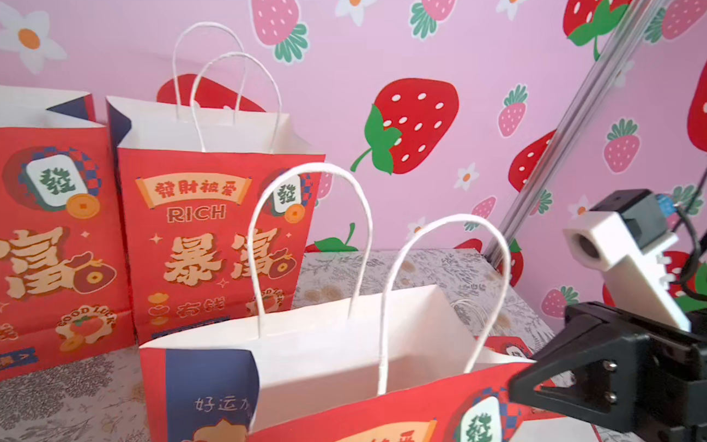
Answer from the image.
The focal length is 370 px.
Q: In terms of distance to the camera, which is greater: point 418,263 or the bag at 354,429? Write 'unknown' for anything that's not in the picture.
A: Point 418,263
